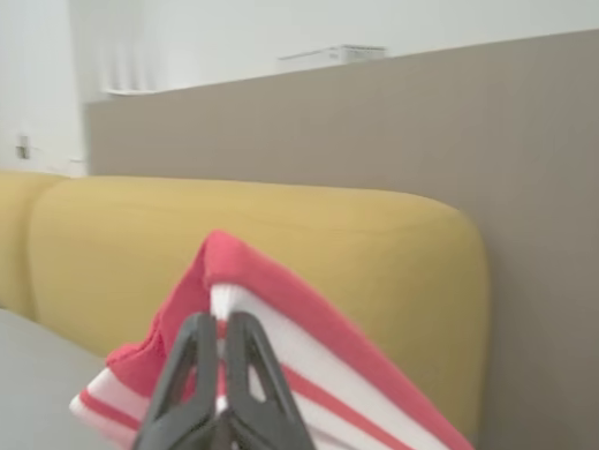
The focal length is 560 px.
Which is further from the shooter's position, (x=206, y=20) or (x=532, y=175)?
(x=206, y=20)

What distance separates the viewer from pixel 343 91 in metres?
1.09

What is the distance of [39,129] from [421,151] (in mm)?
1553

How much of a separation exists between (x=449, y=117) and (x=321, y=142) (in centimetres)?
26.7

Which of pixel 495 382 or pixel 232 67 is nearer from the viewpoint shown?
pixel 495 382

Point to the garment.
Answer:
(368, 395)

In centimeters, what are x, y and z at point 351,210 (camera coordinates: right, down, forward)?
(7.0, -1.8, 80.5)

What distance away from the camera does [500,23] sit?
116.4cm

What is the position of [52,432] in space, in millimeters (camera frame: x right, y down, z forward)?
(-356, 299, 750)

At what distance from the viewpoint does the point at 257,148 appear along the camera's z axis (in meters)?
1.26

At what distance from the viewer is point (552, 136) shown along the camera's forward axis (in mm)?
859

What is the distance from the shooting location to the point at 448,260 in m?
0.80

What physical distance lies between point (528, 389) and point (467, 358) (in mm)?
136

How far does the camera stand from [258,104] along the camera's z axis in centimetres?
124.3

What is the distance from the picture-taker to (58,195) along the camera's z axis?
1.38 metres

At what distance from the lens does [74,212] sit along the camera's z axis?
1278mm

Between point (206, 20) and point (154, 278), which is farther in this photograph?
point (206, 20)

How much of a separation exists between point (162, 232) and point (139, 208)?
12.4cm
